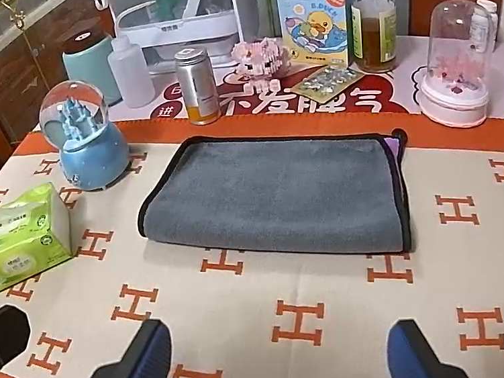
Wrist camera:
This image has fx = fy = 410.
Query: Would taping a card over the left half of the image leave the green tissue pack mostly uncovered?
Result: no
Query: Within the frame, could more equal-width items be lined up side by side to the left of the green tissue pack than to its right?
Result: no
